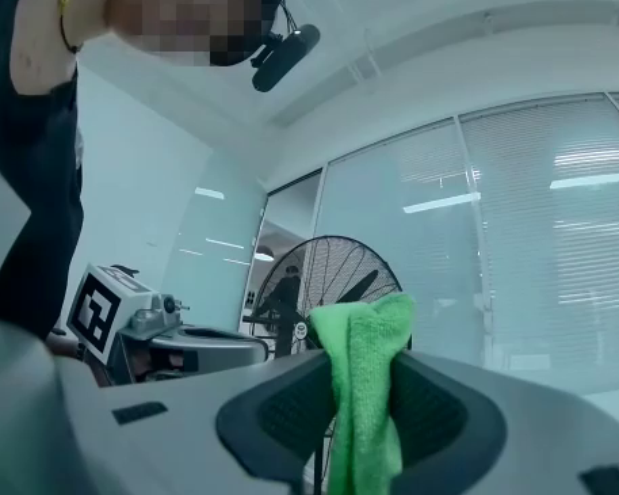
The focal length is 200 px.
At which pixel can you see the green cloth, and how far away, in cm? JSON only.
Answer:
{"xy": [360, 431], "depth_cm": 7.7}

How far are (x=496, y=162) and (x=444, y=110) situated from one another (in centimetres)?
58.8

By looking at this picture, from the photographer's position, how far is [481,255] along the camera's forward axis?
2.221ft

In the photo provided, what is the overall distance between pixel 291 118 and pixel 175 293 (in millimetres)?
2481

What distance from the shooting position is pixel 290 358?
3.85 inches

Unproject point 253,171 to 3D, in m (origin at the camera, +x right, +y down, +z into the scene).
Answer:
(-0.655, -0.857, 2.322)

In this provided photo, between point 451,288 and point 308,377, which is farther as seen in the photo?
point 451,288

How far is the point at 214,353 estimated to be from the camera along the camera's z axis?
6.10 inches

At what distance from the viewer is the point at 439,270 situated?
811 millimetres

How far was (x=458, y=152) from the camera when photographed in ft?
2.94

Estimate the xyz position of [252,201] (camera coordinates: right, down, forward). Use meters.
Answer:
(-0.626, -0.495, 2.249)

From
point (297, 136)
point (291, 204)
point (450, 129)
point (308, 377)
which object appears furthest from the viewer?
point (297, 136)

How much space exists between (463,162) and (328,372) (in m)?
1.24

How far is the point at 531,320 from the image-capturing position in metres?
0.45

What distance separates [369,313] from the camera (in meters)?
0.10

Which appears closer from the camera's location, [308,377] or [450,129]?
[308,377]

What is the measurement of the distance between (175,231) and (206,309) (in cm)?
72.2

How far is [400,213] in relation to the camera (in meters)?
1.06
